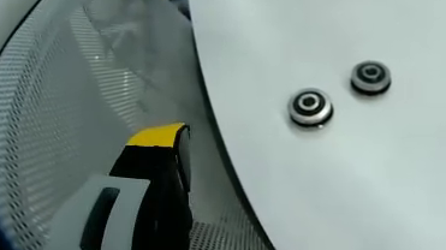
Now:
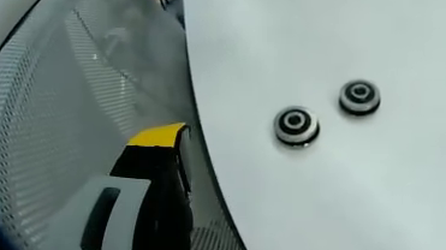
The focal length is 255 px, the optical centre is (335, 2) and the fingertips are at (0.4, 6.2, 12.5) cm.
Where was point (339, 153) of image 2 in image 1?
[353, 134]
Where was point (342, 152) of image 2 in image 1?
[355, 133]
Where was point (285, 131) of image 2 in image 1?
[299, 113]
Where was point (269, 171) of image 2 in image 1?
[284, 153]
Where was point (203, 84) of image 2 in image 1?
[213, 73]
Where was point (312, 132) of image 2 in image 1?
[326, 113]
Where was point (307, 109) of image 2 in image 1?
[320, 91]
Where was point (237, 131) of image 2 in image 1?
[250, 116]
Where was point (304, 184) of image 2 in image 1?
[318, 167]
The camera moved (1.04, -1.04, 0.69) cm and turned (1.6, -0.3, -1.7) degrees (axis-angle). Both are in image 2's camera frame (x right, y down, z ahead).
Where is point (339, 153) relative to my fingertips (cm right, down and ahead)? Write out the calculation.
Match in image 1: (353, 134)
Lens distortion: large, but it has little effect on this depth
With the camera's turn undone = (353, 134) rotated by (-1.6, 0.3, 1.7) degrees = (351, 144)
Shift in x = 351 - 339 = 12 px
Pixels from centre = 351 - 335 = 16 px
Depth = (focal length * move right - pixels from centre * move ahead) / shift = (255 * 1.04 - 16 * 0.69) / 12 = (265.2 - 11.04) / 12 = 254.16 / 12 = 21.2 cm
Right of the camera: about 0.4 cm
Down from the camera: about 14.3 cm
Offset = (right, down, depth) - fingertips = (0.4, 14.3, 21.2) - (0.4, 6.2, 12.5) = (0.0, 8.1, 8.7) cm
Between the fingers? no
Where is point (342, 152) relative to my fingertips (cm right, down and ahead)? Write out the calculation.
Match in image 1: (355, 133)
Lens distortion: too large to triangulate
Estimated depth: about 20.6 cm
Right of the camera: about 0.6 cm
Down from the camera: about 13.8 cm
Offset = (right, down, depth) - fingertips = (0.6, 13.8, 20.6) - (0.4, 6.2, 12.5) = (0.2, 7.6, 8.1) cm
Between the fingers? no
